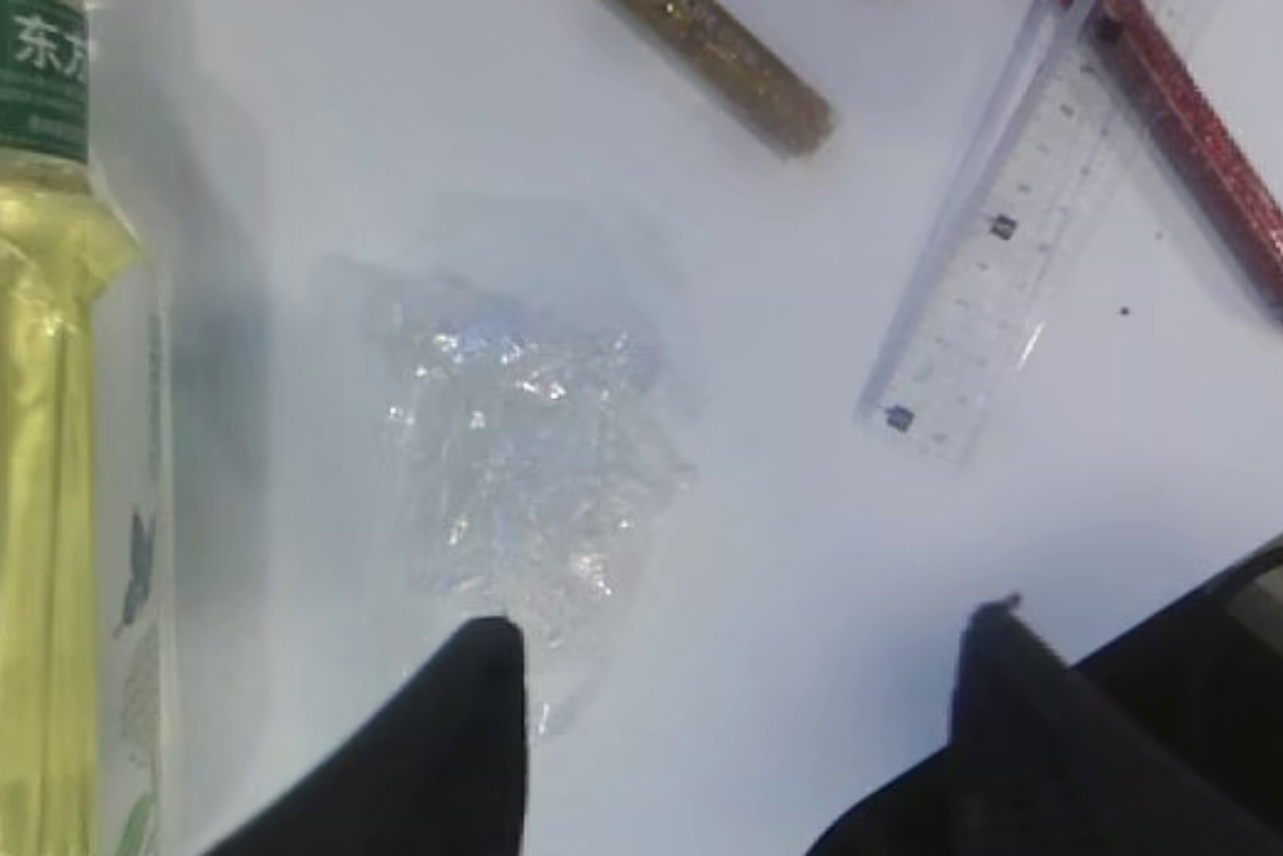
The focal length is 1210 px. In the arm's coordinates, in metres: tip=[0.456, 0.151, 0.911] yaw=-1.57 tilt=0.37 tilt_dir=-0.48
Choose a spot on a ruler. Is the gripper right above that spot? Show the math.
Ruler: at (1012, 226)
Going straight down, the gripper lands at: (613, 495)
Error right in the picture ≈ 0.092 m
Error up in the picture ≈ 0.061 m
Picture right, in the arm's axes = (cos(yaw), sin(yaw)) = (cos(-1.57), sin(-1.57)) = (0.001, -1.000)
Picture up, in the arm's axes = (-sin(yaw), cos(yaw)) = (1.000, 0.001)
Move = error right × picture right + error up × picture up = 0.092 × (0.001, -1.000) + 0.061 × (1.000, 0.001) = (0.061, -0.092) m
Goal = tip + move = (0.456, 0.151) + (0.061, -0.092) = (0.517, 0.059) m
Length of the move = √(0.061² + (-0.092)²) = 0.110 m
Lined up (within 0.02 m)? 0.110 ≥ 0.02, so no
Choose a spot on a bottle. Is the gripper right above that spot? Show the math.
Bottle: at (45, 392)
Going straight down, the gripper lands at: (613, 495)
Error right in the picture ≈ -0.096 m
Error up in the picture ≈ 0.026 m
Picture right, in the arm's axes = (cos(yaw), sin(yaw)) = (cos(-1.57), sin(-1.57)) = (0.001, -1.000)
Picture up, in the arm's axes = (-sin(yaw), cos(yaw)) = (1.000, 0.001)
Move = error right × picture right + error up × picture up = -0.096 × (0.001, -1.000) + 0.026 × (1.000, 0.001) = (0.026, 0.096) m
Goal = tip + move = (0.456, 0.151) + (0.026, 0.096) = (0.482, 0.247) m
Length of the move = √(0.026² + 0.096²) = 0.099 m
Lined up (within 0.02 m)? 0.099 ≥ 0.02, so no
